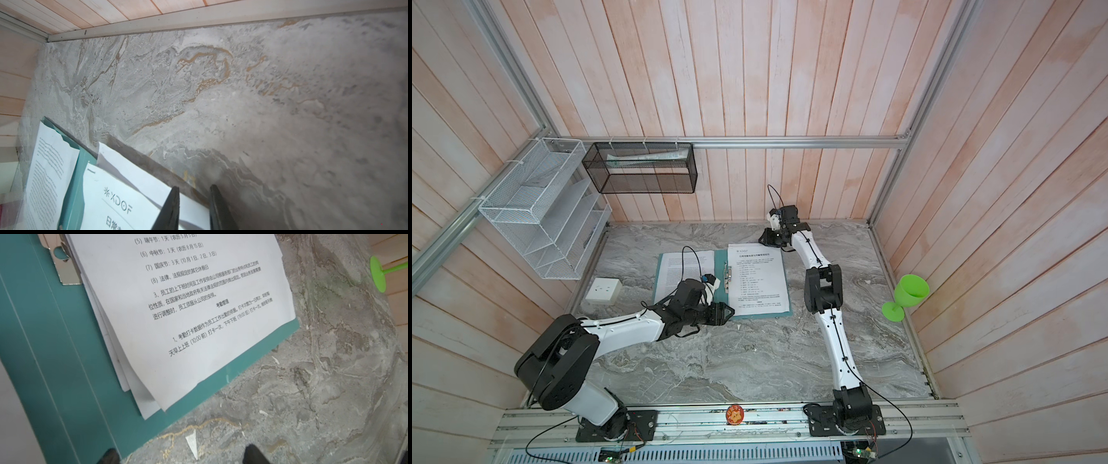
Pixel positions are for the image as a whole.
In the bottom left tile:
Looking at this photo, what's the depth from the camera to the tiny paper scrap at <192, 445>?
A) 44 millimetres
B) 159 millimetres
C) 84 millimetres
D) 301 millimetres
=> B
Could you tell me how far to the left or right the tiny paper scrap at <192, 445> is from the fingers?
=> Right by 10 millimetres.
